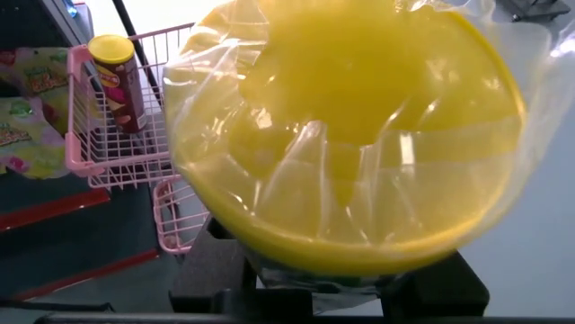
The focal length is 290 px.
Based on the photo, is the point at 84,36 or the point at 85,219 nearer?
the point at 84,36

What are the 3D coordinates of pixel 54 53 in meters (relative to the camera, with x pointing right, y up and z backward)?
(-0.509, 0.240, -0.647)

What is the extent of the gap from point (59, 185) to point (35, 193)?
0.050 metres

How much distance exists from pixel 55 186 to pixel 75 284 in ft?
1.810

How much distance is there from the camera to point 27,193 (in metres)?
0.673

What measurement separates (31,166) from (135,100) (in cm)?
29.4

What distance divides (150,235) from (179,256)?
138 mm

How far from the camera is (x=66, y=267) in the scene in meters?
0.977

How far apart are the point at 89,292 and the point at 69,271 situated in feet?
0.387

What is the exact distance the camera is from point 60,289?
1.003 m

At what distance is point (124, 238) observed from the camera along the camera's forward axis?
3.393ft

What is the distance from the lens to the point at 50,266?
0.973 meters

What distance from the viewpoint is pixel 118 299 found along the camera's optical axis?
1.038 metres

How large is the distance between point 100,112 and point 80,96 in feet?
0.222

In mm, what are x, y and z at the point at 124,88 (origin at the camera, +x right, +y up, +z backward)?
(-303, 139, -552)

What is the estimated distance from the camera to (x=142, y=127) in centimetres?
67.1

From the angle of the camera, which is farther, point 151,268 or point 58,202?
point 151,268

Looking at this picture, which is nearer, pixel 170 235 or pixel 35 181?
pixel 35 181

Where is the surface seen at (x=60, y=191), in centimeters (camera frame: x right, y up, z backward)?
(-52.3, -6.6, -68.4)

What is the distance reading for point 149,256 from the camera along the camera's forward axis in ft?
3.456

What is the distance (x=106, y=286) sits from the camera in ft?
3.442
